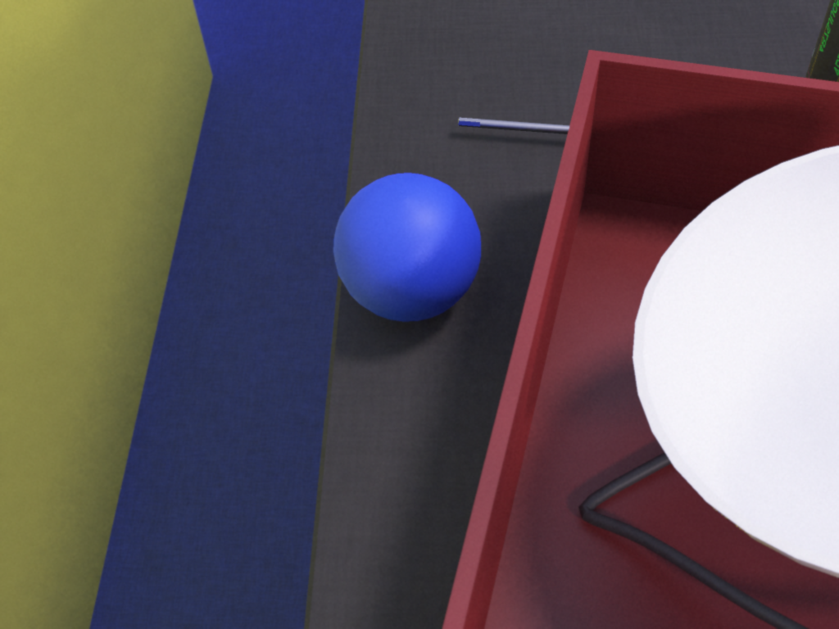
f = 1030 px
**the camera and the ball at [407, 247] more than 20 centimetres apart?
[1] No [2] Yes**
2

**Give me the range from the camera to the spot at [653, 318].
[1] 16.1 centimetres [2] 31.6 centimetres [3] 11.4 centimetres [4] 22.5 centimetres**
2

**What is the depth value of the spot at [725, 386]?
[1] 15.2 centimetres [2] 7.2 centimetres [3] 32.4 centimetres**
3

